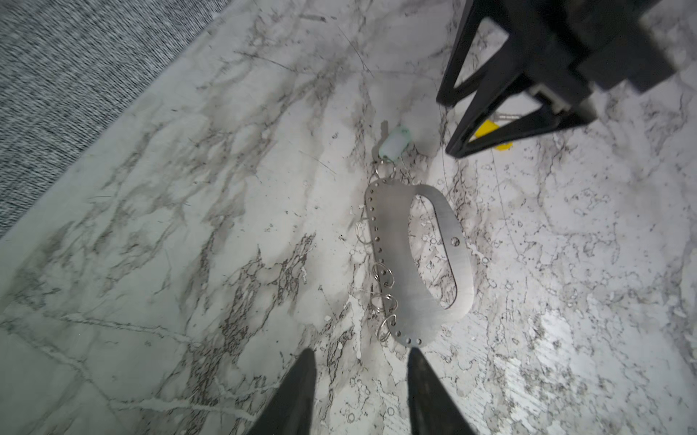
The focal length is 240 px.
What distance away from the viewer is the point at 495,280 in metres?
0.213

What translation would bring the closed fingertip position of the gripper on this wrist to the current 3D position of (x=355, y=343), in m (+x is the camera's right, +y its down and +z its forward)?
(-0.002, 0.044, 0.112)

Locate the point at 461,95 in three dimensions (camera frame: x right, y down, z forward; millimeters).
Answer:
(85, -100, 202)

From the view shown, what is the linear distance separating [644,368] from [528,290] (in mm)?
90

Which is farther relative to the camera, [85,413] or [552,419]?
[85,413]

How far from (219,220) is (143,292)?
0.093 metres

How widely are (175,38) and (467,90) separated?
44.3cm

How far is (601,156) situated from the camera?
244mm

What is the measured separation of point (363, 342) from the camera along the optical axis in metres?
0.205

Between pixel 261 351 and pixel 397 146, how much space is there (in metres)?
0.229

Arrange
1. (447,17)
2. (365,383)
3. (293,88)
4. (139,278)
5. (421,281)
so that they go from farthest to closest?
(447,17), (293,88), (139,278), (421,281), (365,383)

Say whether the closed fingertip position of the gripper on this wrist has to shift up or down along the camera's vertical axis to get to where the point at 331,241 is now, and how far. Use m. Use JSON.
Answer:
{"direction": "up", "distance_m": 0.034}

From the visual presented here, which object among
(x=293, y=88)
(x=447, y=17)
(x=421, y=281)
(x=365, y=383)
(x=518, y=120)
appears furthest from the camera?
(x=447, y=17)

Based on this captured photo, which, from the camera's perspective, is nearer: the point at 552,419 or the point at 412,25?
the point at 552,419

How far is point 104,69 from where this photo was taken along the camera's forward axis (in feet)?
1.063

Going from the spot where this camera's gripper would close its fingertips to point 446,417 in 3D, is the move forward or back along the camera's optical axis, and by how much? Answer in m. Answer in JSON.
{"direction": "back", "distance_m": 0.026}

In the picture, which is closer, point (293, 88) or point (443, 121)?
point (443, 121)

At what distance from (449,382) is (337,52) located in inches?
14.69

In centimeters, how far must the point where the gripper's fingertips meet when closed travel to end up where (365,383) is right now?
12.3

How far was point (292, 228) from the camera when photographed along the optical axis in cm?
24.6

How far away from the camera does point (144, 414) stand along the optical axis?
0.201 m

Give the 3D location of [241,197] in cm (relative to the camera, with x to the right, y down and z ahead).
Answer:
(-12.7, -2.7, 26.4)

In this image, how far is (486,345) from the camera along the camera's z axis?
0.197 metres

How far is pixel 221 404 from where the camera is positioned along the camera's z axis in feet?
0.272

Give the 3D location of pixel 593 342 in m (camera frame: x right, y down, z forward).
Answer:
(0.184, 0.087, 0.191)

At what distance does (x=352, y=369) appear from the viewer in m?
0.199
